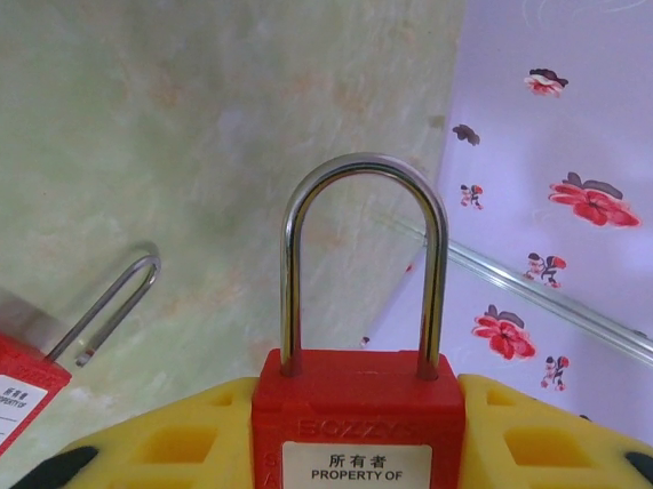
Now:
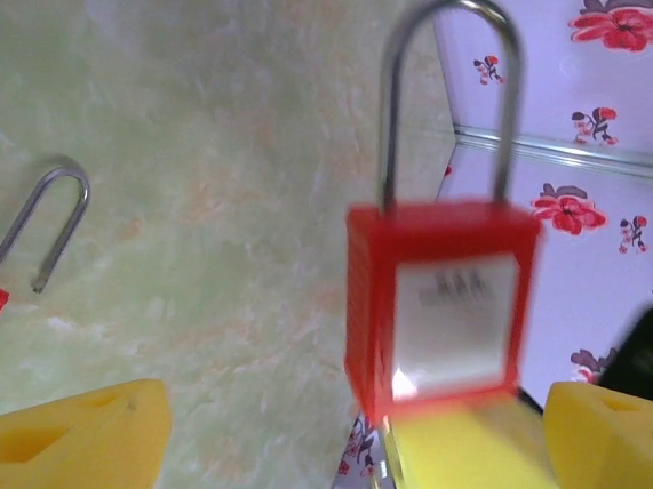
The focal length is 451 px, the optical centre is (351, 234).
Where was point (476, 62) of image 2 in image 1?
[463, 186]
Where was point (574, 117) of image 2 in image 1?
[531, 256]
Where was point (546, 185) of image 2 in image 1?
[491, 306]
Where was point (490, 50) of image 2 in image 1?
[479, 181]
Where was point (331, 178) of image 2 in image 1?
[327, 271]
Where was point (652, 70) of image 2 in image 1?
[605, 242]
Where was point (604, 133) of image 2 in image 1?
[551, 276]
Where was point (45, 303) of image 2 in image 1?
[78, 374]
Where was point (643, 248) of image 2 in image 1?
[561, 387]
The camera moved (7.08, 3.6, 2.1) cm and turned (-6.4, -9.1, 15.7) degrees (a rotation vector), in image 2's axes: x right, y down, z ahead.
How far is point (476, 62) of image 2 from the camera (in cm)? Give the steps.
Match in image 1: (463, 186)
Lens distortion: small
Without the rotation = (463, 186) rotated by (6.4, 9.1, -15.7) degrees = (519, 90)
Parallax in x = 519 - 476 = 43 px
Pixels from centre = 519 - 351 = 168 px
Depth = (focal length × move right - pixels from centre × move ahead) / parallax = (451 × 7.08 - 168 × 2.1) / 43 = (3193.08 - 352.8) / 43 = 2840.28 / 43 = 66.1 cm
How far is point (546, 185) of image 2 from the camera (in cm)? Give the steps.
Match in image 1: (491, 306)
Lens distortion: small
Without the rotation = (491, 306) rotated by (6.4, 9.1, -15.7) degrees = (581, 206)
Parallax in x = 581 - 546 = 35 px
Pixels from centre = 581 - 351 = 230 px
Depth = (focal length × move right - pixels from centre × move ahead) / parallax = (451 × 7.08 - 230 × 2.1) / 35 = (3193.08 - 483) / 35 = 2710.08 / 35 = 77.4 cm
